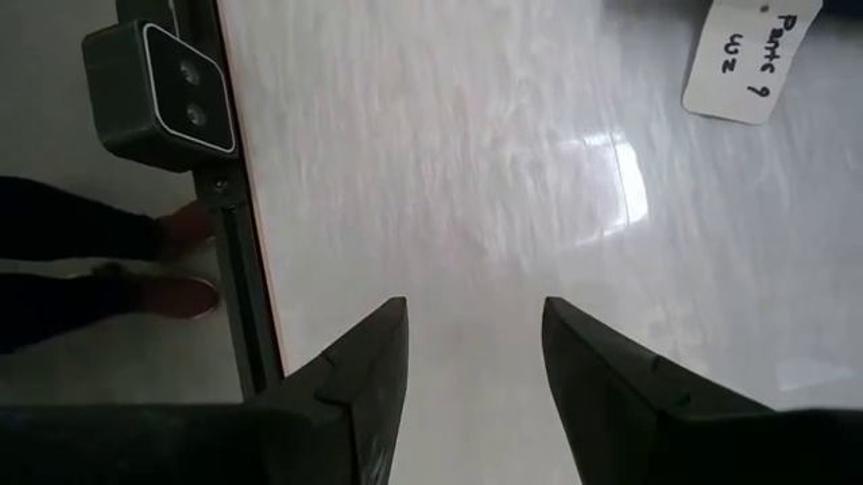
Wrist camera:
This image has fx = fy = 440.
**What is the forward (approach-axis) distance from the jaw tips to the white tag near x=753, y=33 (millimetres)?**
111

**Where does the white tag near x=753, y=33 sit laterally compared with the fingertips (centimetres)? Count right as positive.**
+12.8

